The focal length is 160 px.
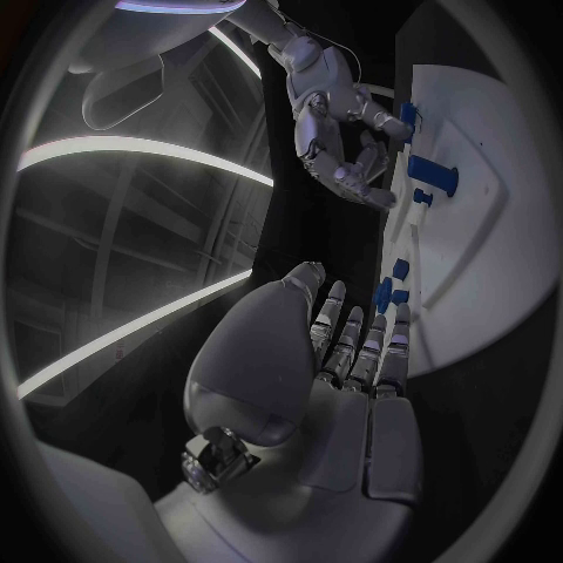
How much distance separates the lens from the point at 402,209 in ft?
0.66

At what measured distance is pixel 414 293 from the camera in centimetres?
12.5
